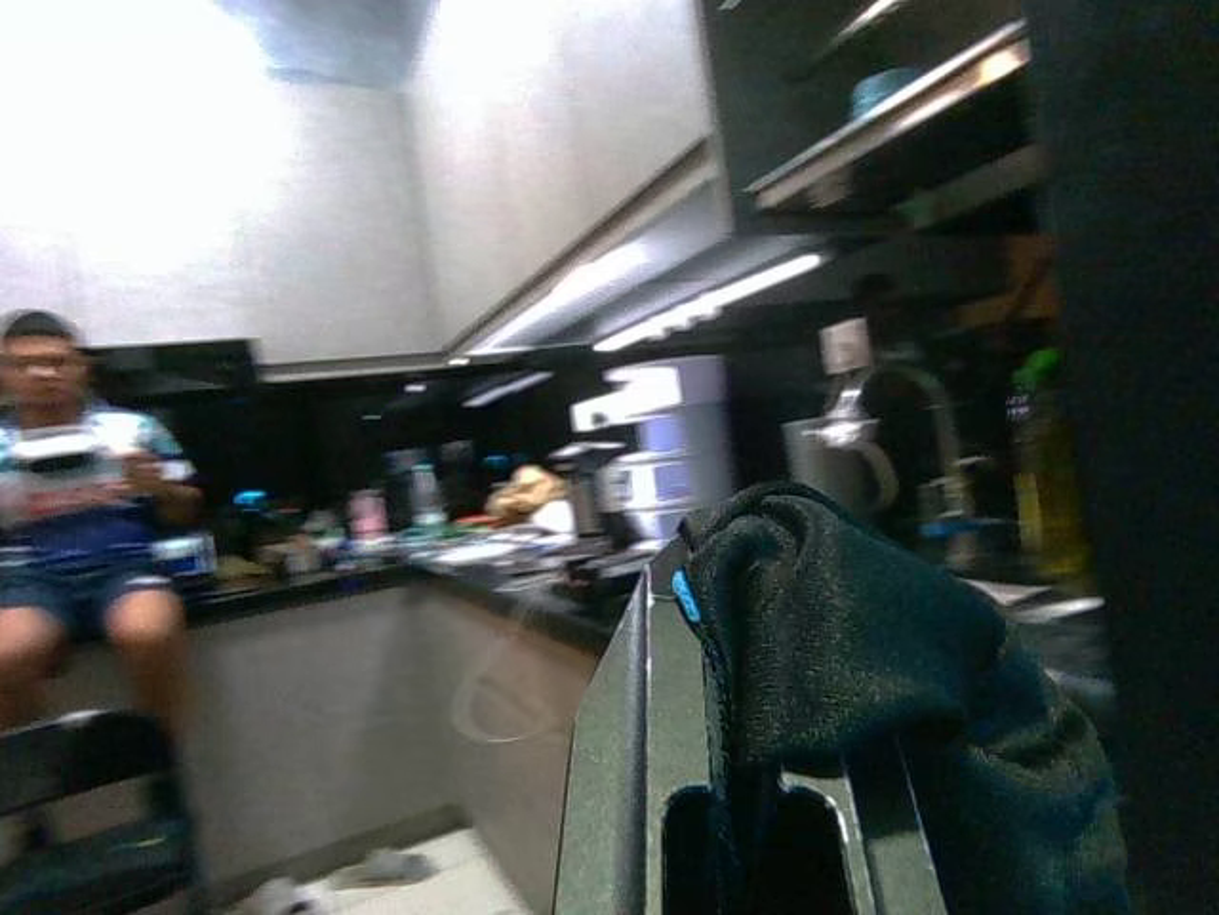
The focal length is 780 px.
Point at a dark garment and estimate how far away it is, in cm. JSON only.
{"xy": [840, 643], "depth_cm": 7.4}
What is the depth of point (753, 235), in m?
0.982
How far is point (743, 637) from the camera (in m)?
0.078
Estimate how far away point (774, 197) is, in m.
0.943
